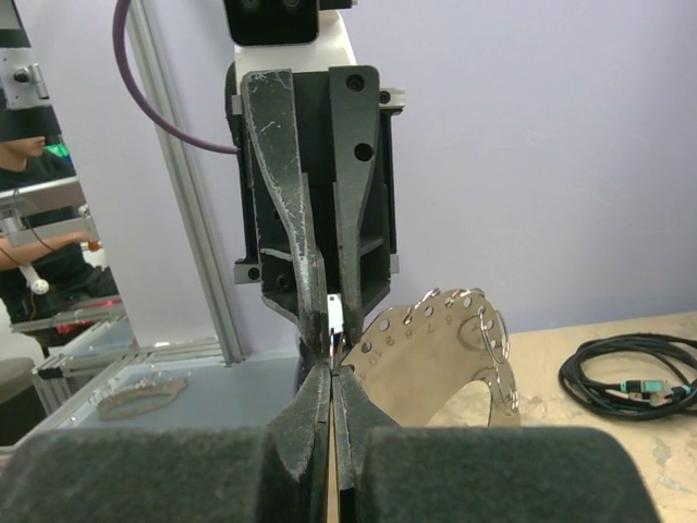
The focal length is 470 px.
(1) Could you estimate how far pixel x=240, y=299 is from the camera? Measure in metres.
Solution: 0.822
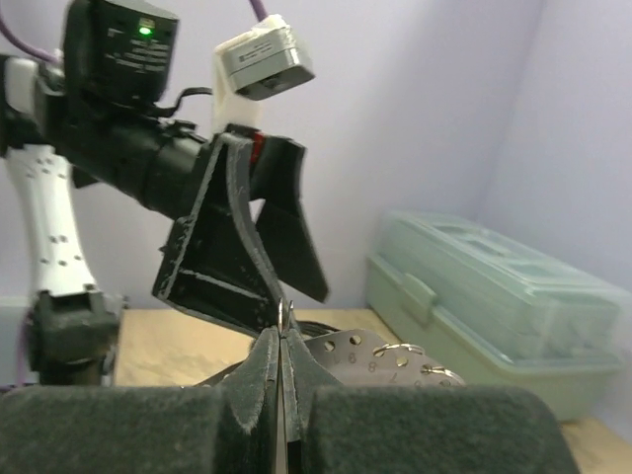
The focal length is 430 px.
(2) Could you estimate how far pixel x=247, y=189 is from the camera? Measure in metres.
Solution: 0.232
